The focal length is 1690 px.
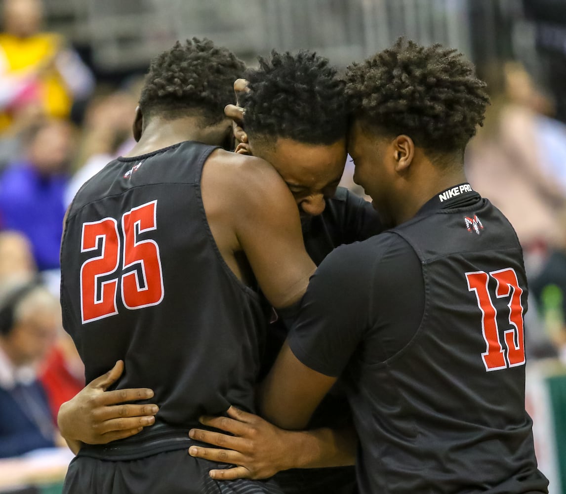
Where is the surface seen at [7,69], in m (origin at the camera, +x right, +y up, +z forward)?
(-2.37, 1.52, 14.56)

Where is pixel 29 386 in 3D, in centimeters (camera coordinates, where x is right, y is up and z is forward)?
(-153, -84, 1025)

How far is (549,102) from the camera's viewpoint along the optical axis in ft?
58.0

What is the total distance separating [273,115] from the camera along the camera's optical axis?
480 cm

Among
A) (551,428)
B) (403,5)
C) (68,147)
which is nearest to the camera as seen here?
(551,428)

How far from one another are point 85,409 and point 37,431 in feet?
16.7

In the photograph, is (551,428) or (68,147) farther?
(68,147)

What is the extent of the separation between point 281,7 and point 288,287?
43.0 feet

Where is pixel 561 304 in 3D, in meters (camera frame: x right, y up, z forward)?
(2.35, -0.49, 14.30)

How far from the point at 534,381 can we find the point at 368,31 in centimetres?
748

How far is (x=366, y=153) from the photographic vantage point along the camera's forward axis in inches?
195

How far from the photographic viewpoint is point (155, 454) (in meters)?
4.73

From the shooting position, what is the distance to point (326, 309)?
15.1ft

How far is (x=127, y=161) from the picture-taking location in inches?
202

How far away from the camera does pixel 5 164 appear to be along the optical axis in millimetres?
14070

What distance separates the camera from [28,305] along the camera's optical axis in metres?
10.6

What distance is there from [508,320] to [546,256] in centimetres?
1007

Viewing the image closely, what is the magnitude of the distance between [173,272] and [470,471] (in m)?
0.98

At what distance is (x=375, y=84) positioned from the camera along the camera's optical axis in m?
4.74

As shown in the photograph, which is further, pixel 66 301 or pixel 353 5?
pixel 353 5

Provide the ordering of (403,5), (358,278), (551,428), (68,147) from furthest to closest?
(403,5) > (68,147) > (551,428) > (358,278)

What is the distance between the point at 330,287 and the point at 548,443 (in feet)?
20.2

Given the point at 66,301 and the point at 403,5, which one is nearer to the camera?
the point at 66,301
